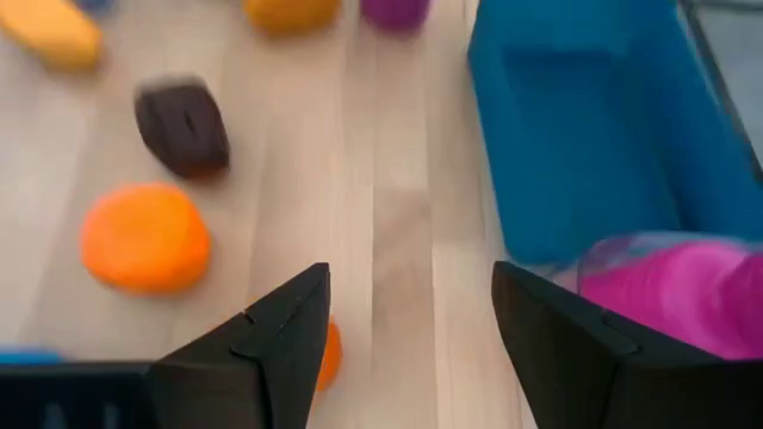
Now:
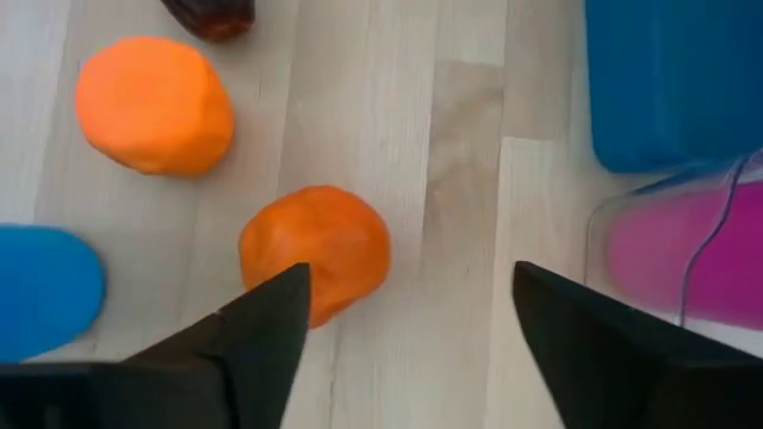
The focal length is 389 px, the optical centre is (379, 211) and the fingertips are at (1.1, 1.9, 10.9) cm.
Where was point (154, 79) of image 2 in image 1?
[148, 219]
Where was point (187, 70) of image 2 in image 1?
[175, 211]
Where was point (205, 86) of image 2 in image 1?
[189, 222]
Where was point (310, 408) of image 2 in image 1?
out of view
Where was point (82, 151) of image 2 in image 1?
[75, 281]
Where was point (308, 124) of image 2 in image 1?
[272, 244]
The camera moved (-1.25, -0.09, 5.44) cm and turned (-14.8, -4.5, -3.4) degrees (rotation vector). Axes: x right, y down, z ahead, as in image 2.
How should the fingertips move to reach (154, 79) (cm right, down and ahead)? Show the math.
Match in image 1: (148, 219)
Lens distortion: small
Without the rotation = (148, 219) rotated by (14.8, 4.5, 3.4) degrees = (184, 106)
Disparity in x = 184 - 154 = 30 px
Pixels from centre = 184 - 379 = -195 px
Depth = (focal length * move right - pixels from centre * move ahead) / disparity = (389 * (-1.25) - (-195) * 5.44) / 30 = (-486.25 - (-1060.8)) / 30 = 574.55 / 30 = 19.2 cm
Right of the camera: about -11.3 cm
Down from the camera: about -6.5 cm
From the fingertips = (right, down, depth) - fingertips = (-11.3, -6.5, 19.2) - (1.1, 1.9, 10.9) = (-12.4, -8.4, 8.3) cm
Is that point where the fingertips would close? no
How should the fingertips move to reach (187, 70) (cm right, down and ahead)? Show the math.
Match in image 1: (175, 211)
Lens distortion: small
Without the rotation = (175, 211) rotated by (14.8, 4.5, 3.4) degrees = (209, 99)
Disparity in y = 99 - 70 = 29 px
Pixels from centre = 99 - 211 = -112 px
Depth = (focal length * move down - pixels from centre * move ahead) / disparity = (389 * (-0.09) - (-112) * 5.44) / 29 = (-35.01 - (-609.28)) / 29 = 574.27 / 29 = 19.8 cm
Right of the camera = (x - centre x) * depth / focal length = (187 - 379) * 19.8 / 389 = -9.8 cm
Down from the camera = (y - centre y) * depth / focal length = (70 - 211) * 19.8 / 389 = -7.2 cm
From the fingertips = (right, down, depth) - fingertips = (-9.8, -7.2, 19.8) - (1.1, 1.9, 10.9) = (-10.9, -9.1, 8.9) cm
Is that point where the fingertips would close? no
